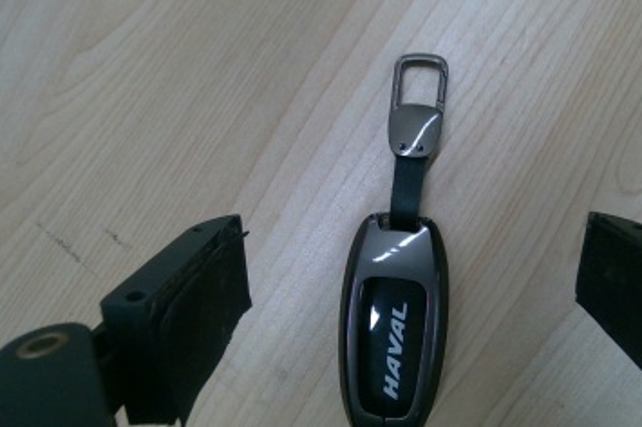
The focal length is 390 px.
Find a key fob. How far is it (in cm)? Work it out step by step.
Position in the image: (393, 322)
Edge pixels: (340, 320), (445, 320)
Span in the image = 445 - 340 = 105 px
Real span ≈ 4.0 cm
Distance from the camera = focal length * real span / span in the image = 390 * 4.0 / 105 = 14.9 cm
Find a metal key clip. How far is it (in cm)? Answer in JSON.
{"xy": [415, 118], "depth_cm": 15.0}
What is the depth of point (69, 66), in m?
0.18
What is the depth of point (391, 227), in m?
0.15
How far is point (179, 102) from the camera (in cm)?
17.6
